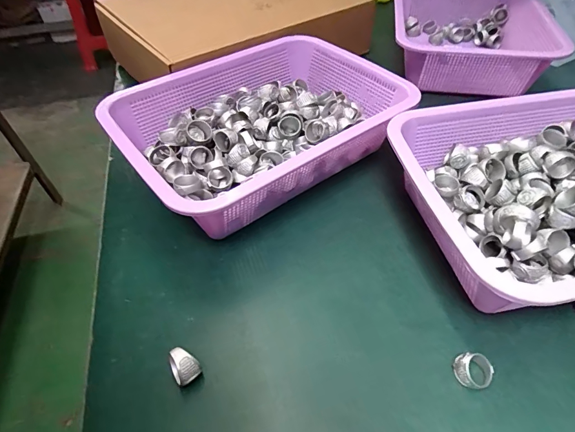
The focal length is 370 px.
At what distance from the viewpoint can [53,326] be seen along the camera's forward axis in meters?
1.03

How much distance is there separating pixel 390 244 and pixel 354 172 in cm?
11.1

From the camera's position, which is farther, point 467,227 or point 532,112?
point 532,112

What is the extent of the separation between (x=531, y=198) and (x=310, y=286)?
20.5 cm

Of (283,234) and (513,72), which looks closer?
(283,234)

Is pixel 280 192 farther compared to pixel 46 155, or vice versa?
pixel 46 155

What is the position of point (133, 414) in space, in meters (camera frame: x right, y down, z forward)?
(-0.109, 0.141, 0.261)

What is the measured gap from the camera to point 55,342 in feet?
3.31

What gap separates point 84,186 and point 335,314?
1.41 metres

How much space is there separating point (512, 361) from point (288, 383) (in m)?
0.17

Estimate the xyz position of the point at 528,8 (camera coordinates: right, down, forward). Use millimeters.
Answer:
(380, -327, 576)

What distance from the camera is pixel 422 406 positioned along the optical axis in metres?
0.26

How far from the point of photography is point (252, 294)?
326mm

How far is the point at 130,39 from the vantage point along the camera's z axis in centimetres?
48.5

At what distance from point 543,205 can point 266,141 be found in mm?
281

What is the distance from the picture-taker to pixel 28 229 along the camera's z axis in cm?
126.6

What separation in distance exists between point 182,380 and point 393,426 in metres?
0.15

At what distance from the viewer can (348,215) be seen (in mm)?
385

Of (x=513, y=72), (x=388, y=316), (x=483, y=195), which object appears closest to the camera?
(x=388, y=316)

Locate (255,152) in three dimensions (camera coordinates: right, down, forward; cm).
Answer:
(-3.4, -6.8, 39.3)

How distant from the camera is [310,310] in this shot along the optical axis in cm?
31.4

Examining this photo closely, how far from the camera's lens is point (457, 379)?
274mm

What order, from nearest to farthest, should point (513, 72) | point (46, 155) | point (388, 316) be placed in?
point (388, 316) < point (513, 72) < point (46, 155)
